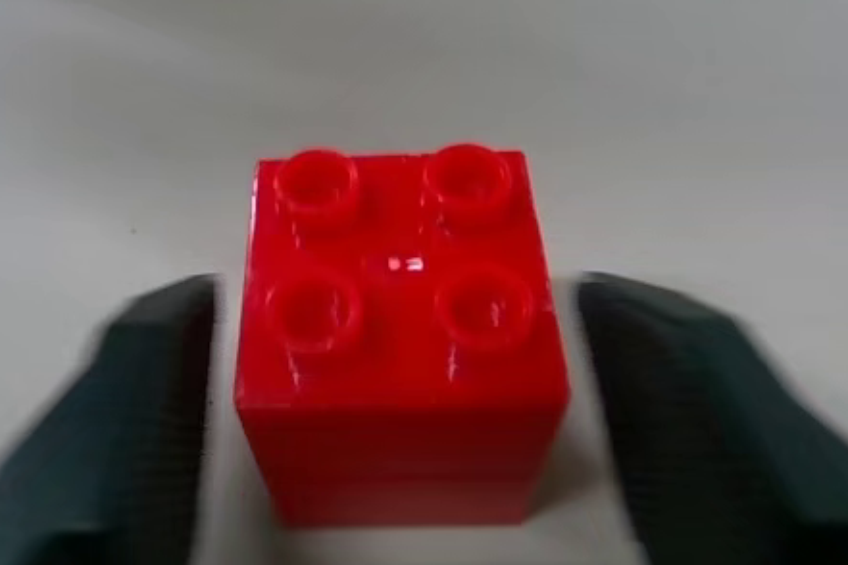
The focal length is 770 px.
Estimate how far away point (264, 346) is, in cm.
7.8
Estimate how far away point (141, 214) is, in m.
0.12
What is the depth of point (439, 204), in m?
0.08
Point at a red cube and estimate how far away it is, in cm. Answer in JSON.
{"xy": [402, 373], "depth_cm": 7.4}
